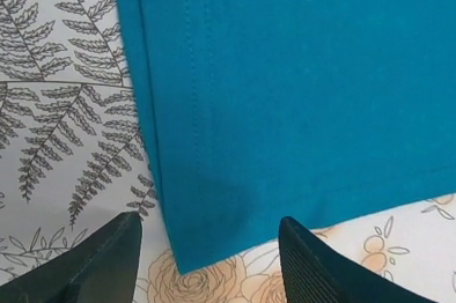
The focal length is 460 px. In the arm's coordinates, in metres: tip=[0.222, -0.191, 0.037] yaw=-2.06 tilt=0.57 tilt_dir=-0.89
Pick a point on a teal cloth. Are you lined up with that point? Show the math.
Teal cloth: at (346, 54)
Spot straight below the gripper: (192, 200)
Gap right in the picture ~ 0.056 m
Gap up in the picture ~ 0.052 m
Picture right, in the arm's axes = (cos(yaw), sin(yaw)) = (cos(-2.06), sin(-2.06)) = (-0.470, -0.883)
Picture up, in the arm's axes = (-sin(yaw), cos(yaw)) = (0.883, -0.470)
Move = gap right * picture right + gap up * picture up = 0.056 * (-0.470, -0.883) + 0.052 * (0.883, -0.470) = (0.020, -0.074) m
Target = tip + move = (0.222, -0.191) + (0.020, -0.074) = (0.242, -0.265) m
Length of the move = sqrt(0.020**2 + (-0.074)**2) = 0.077 m
Lined up (within 0.02 m)? 0.077 >= 0.02, so no
